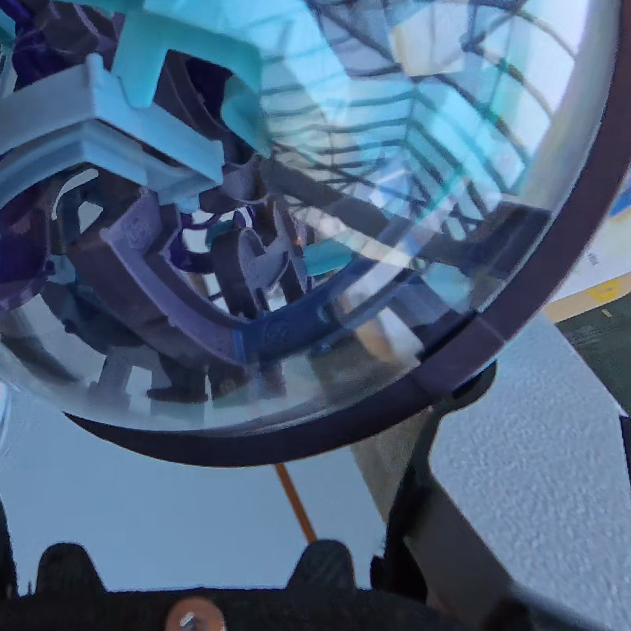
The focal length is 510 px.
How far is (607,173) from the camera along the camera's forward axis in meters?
0.09

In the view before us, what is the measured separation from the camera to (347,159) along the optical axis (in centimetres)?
7.7

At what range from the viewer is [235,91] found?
0.07 meters

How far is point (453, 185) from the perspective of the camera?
0.08 meters

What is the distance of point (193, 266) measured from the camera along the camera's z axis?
0.08 meters

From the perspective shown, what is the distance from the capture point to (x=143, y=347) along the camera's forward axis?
0.269 ft

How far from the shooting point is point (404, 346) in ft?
0.29

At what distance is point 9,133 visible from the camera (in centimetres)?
6.4

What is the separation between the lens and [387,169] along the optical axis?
8.0 cm
